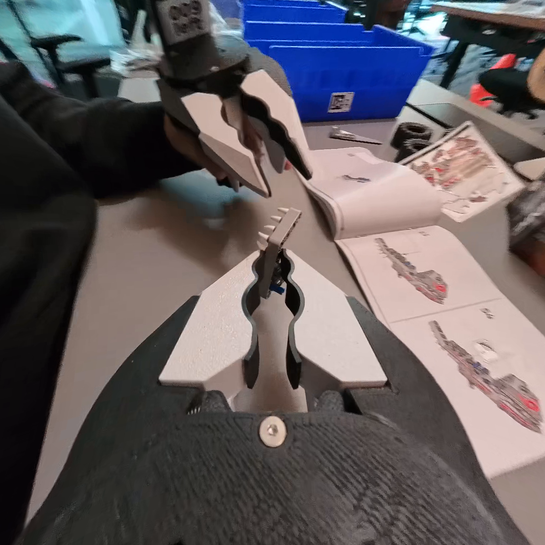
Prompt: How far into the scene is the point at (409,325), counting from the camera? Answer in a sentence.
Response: The scene depth at the point at (409,325) is 0.187 metres.

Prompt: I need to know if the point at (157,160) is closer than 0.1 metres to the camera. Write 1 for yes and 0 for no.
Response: 0

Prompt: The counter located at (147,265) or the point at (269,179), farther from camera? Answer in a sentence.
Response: Given the counter located at (147,265) and the point at (269,179), the farther one from the lens is the point at (269,179).

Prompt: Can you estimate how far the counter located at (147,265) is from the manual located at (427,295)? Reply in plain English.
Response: Straight-line distance, the manual located at (427,295) to the counter located at (147,265): 0.258 metres.

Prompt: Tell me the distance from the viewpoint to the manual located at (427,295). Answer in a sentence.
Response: The manual located at (427,295) has a depth from the camera of 0.205 metres.

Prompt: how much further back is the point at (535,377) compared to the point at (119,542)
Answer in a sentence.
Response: The front-to-back separation from the point at (119,542) back to the point at (535,377) is 0.130 metres.

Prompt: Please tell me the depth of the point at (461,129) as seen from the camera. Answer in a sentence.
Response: The point at (461,129) is at a depth of 0.307 metres.

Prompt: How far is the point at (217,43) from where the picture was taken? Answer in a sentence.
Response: The distance between the lens and the point at (217,43) is 0.186 metres.

